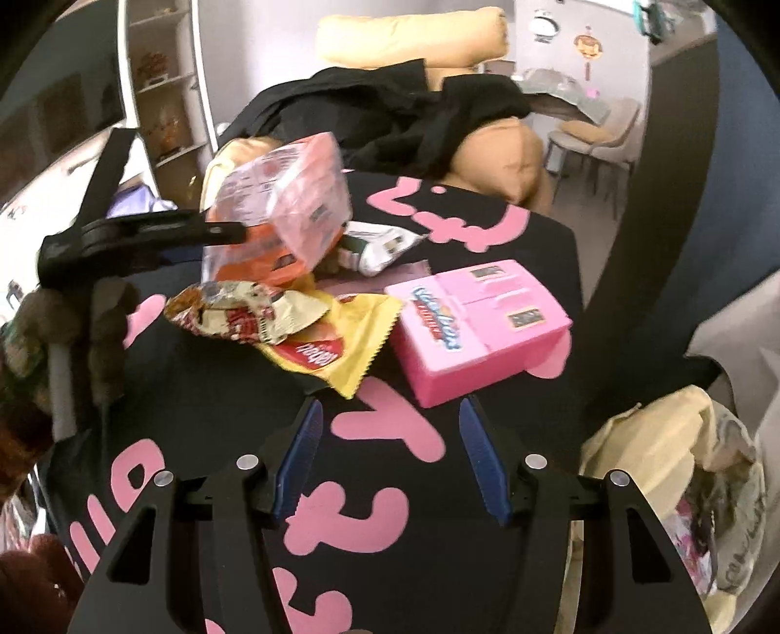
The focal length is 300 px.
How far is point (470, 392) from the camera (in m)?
0.19
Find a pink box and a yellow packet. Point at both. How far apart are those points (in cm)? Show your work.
Pink box: pixel (472, 326), depth ≈ 17.1 cm
Yellow packet: pixel (337, 348), depth ≈ 17.8 cm
Difference across the image ≈ 8.1 cm
Depth difference = 17.8 - 17.1 = 0.7 cm
Distance = sqrt(difference across the image^2 + depth difference^2) = sqrt(8.1^2 + 0.7^2) = 8.1 cm
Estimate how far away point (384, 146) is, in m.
0.47
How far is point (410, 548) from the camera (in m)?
0.13
